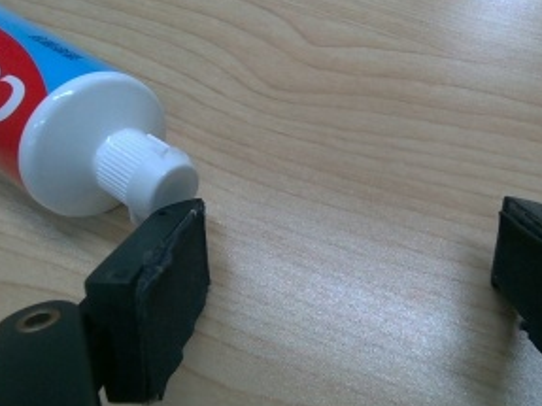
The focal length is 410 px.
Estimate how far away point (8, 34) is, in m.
0.102
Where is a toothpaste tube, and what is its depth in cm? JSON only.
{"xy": [57, 119], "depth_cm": 8.7}
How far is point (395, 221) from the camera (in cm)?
11.6
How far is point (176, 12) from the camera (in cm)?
16.0
